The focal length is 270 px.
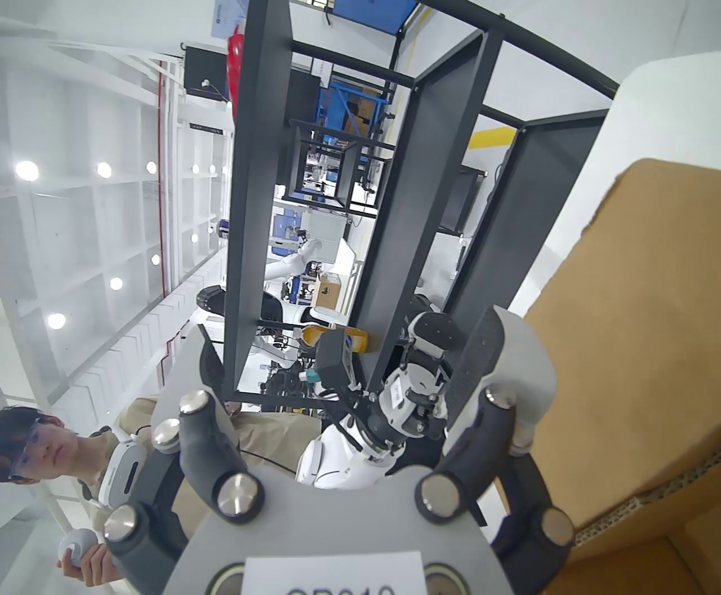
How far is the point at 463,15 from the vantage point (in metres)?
0.37

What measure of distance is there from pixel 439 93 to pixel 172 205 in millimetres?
5531

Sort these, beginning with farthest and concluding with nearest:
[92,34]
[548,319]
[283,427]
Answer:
[92,34]
[283,427]
[548,319]

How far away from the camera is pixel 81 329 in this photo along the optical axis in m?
3.81

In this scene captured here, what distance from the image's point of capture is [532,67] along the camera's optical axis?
1242 mm

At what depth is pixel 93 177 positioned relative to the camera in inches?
142.23

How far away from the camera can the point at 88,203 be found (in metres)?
3.61

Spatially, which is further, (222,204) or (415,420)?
(222,204)

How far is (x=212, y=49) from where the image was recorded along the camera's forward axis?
2812 millimetres

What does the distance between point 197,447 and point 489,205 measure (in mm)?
986

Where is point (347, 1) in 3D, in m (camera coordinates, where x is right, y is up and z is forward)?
(-0.105, 3.311, 2.799)

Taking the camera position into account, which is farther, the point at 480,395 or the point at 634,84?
the point at 634,84

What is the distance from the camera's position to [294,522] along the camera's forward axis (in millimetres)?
53

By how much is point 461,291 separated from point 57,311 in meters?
4.97

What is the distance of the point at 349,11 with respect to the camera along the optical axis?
2947 millimetres

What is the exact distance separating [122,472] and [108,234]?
16.221 ft

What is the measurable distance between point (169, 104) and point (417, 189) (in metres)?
5.56

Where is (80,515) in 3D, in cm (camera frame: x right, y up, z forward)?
(-351.4, -278.0, 309.2)

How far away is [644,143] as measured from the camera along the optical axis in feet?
0.85

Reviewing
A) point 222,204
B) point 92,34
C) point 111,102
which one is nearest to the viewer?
point 92,34

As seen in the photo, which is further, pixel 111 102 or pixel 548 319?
pixel 111 102

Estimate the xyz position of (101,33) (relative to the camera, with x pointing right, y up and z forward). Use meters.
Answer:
(-2.809, 2.906, 2.548)

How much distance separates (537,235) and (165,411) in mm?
823
